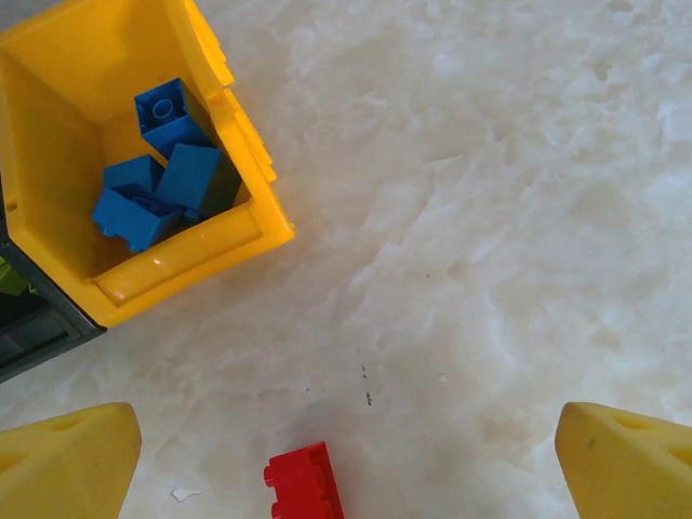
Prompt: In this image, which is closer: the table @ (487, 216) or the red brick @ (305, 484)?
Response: red brick

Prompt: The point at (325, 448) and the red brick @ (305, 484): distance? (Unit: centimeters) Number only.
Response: 2.8

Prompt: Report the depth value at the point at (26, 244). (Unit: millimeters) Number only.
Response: 204

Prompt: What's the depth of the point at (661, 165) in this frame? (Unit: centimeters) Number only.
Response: 22.6

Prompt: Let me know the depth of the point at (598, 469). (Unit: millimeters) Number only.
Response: 80

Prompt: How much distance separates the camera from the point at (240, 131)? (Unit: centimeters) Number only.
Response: 20.1

